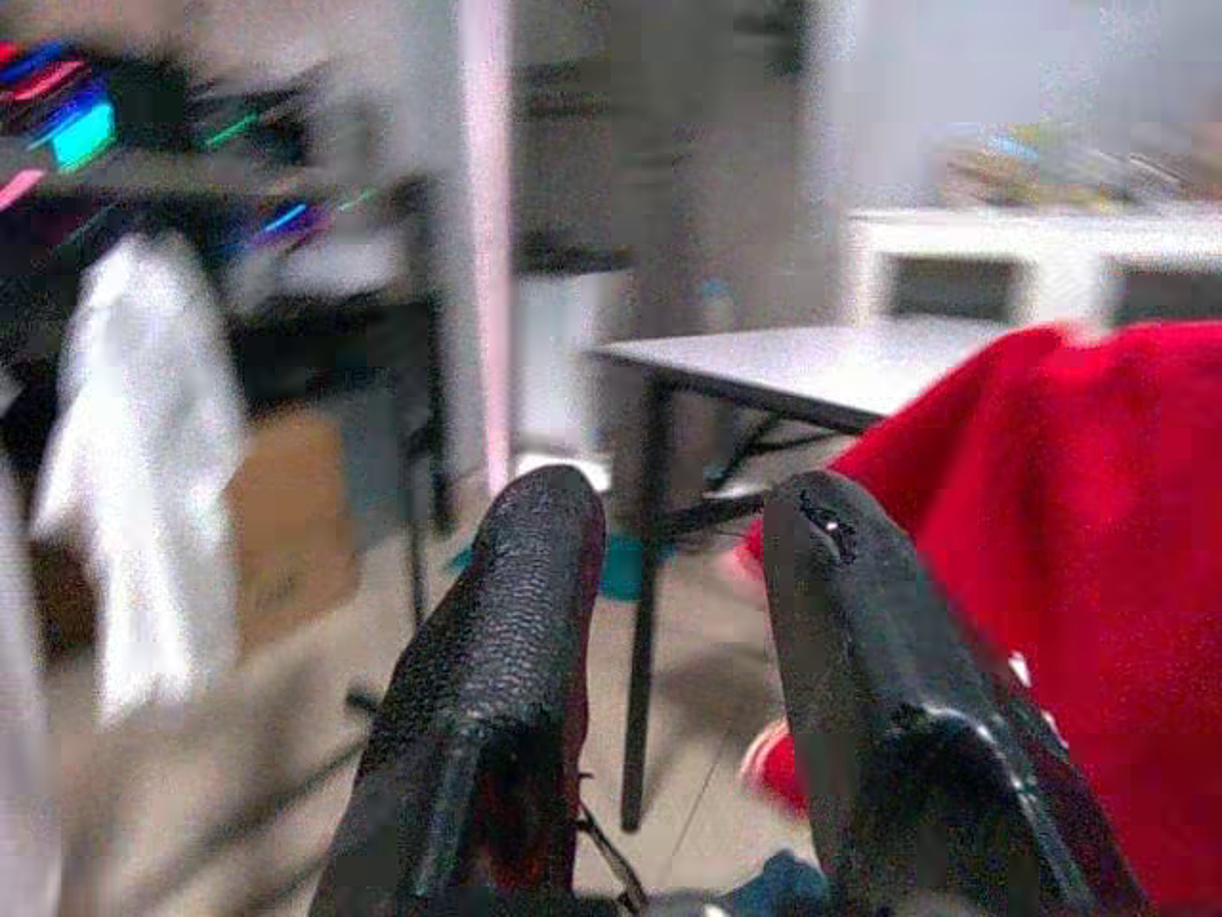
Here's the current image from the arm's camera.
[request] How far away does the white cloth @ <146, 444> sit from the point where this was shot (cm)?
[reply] About 74.8 cm
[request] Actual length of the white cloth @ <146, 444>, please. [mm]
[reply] About 486 mm
